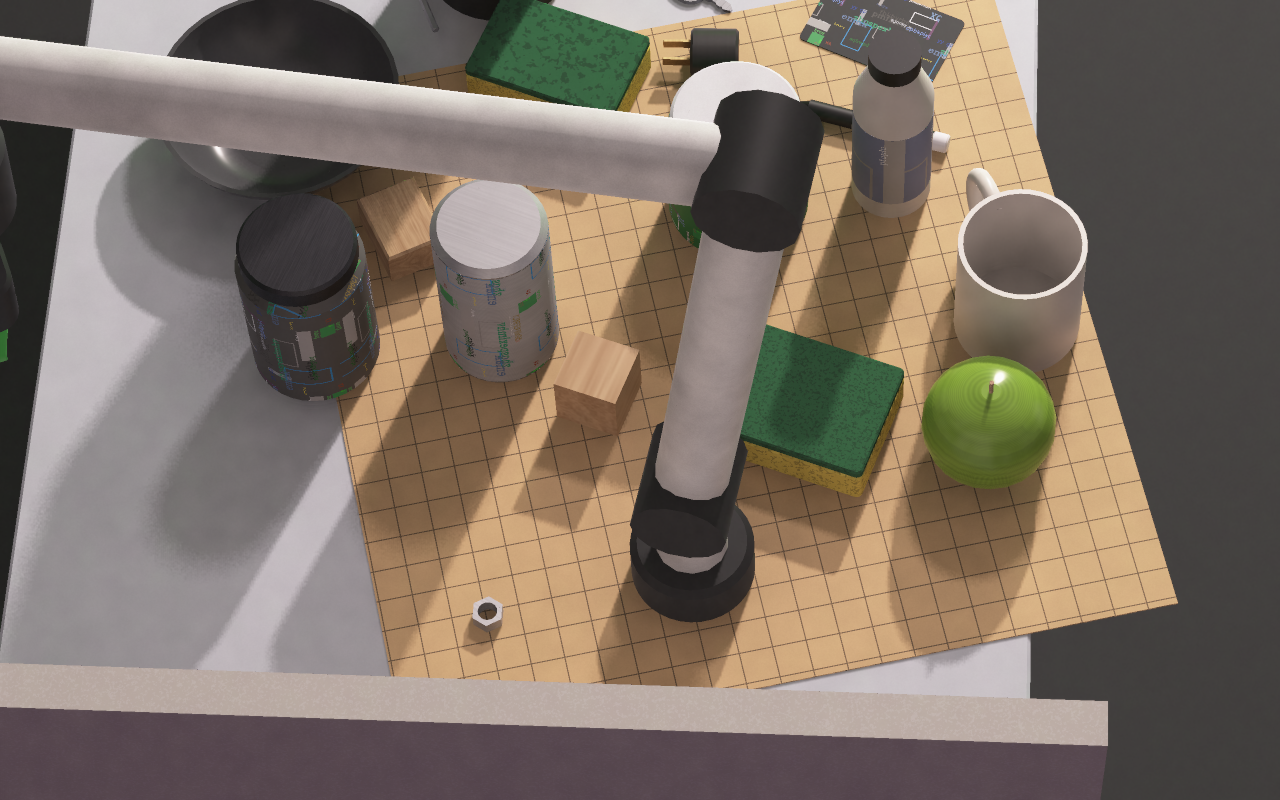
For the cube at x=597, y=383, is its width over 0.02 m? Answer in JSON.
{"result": true}
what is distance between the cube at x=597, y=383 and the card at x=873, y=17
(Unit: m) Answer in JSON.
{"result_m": 0.32}
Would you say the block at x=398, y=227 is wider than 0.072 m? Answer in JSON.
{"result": false}
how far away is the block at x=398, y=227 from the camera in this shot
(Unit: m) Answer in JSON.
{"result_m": 2.48}
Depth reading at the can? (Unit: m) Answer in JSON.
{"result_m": 2.35}
